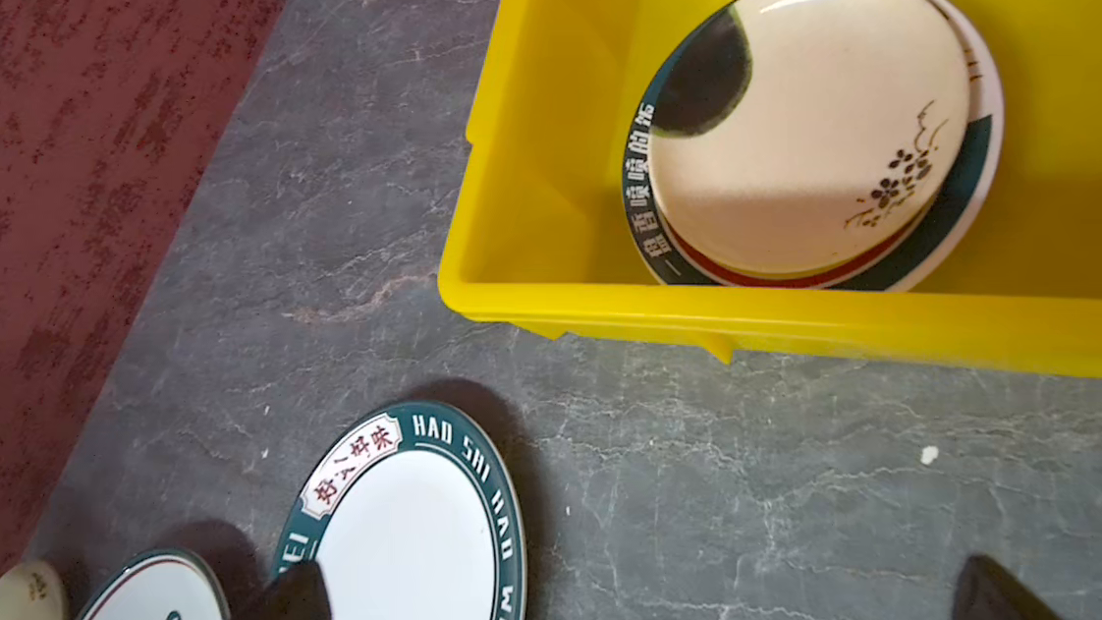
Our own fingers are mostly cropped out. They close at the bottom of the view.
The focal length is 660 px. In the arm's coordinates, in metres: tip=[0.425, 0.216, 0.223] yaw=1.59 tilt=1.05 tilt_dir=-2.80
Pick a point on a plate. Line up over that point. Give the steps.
Plate: at (408, 519)
Where the gripper would land: (888, 615)
Gap right in the picture ≈ -0.249 m
Gap up in the picture ≈ 0.043 m
Picture right, in the arm's axes = (cos(yaw), sin(yaw)) = (cos(1.59), sin(1.59)) = (-0.019, 1.000)
Picture up, in the arm's axes = (-sin(yaw), cos(yaw)) = (-1.000, -0.019)
Move = gap right · picture right + gap up · picture up = -0.249 · (-0.019, 1.000) + 0.043 · (-1.000, -0.019) = (-0.038, -0.250) m
Target = tip + move = (0.425, 0.216) + (-0.038, -0.250) = (0.387, -0.034) m
Length of the move = √((-0.038)² + (-0.250)²) = 0.253 m
Lined up already (within 0.02 m)? 0.253 ≥ 0.02, so no
